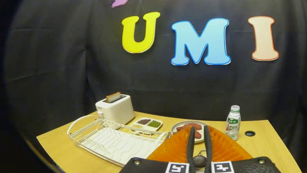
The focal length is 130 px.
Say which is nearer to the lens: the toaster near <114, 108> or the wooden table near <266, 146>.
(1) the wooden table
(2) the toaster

(1)

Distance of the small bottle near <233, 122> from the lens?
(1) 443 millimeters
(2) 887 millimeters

(1)

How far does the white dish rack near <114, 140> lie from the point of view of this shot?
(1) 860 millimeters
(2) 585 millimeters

(2)

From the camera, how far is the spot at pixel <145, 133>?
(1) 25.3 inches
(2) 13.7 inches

(1)

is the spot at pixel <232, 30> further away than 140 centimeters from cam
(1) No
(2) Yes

(1)

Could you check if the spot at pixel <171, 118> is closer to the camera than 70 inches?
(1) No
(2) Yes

(2)

